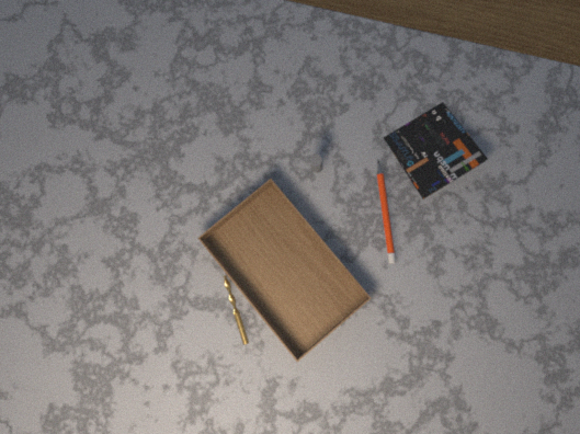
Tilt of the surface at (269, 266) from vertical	90°
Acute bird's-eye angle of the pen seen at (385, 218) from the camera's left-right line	84°
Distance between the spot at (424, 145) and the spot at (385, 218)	11 cm
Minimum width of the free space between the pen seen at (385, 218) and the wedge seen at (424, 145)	2 cm
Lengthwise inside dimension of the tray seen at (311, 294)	19 cm
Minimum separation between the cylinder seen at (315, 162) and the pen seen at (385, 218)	7 cm
